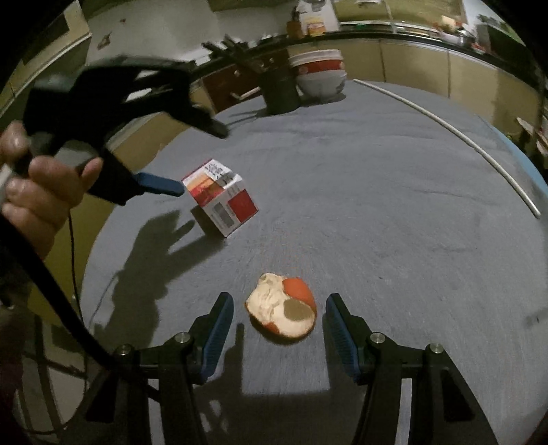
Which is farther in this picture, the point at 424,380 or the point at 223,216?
the point at 223,216

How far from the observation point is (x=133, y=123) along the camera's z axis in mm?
439

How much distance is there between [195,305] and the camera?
170mm

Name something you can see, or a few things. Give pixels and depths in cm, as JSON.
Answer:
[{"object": "orange peel", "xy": [283, 313], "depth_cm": 12.5}, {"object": "gray table", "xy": [376, 178], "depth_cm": 19.5}]

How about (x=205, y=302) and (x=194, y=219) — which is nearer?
(x=205, y=302)

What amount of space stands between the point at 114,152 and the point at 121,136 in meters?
0.053

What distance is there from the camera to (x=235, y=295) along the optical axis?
0.542 feet

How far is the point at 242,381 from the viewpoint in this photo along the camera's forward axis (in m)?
0.122

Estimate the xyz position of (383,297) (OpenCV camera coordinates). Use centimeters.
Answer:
(7.4, 3.9, 12.9)

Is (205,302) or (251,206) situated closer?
(205,302)

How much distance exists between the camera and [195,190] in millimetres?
193

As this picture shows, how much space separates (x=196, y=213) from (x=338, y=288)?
0.627 feet

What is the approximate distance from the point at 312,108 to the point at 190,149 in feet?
0.868

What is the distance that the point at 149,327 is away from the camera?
169 mm

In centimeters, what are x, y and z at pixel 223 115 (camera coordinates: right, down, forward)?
(-14.9, -34.5, 49.3)

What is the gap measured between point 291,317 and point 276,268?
0.053 m

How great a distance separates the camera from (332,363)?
0.115 metres

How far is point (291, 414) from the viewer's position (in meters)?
0.100
